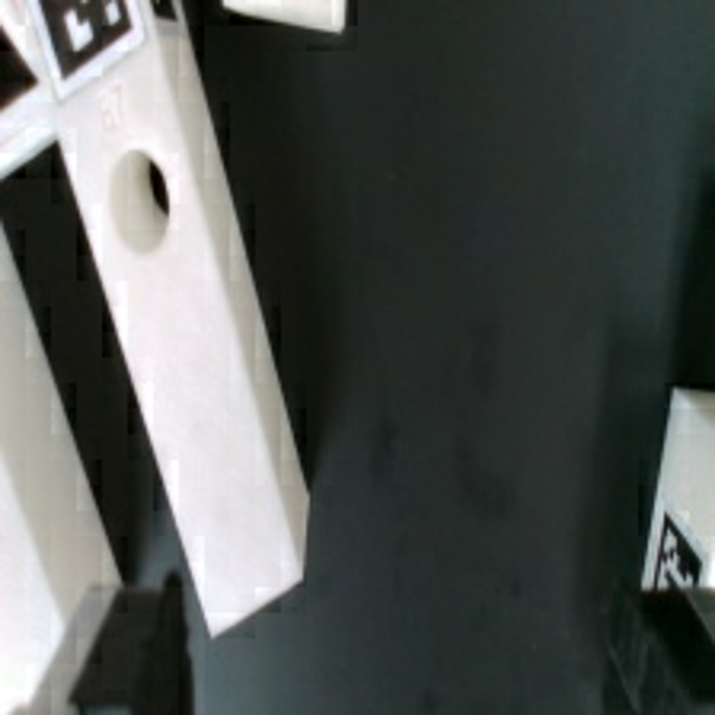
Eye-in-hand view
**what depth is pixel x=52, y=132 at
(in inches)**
Approximately 5.5 inches.

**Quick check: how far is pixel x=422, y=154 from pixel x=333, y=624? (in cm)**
It comes to 10.3 centimetres.

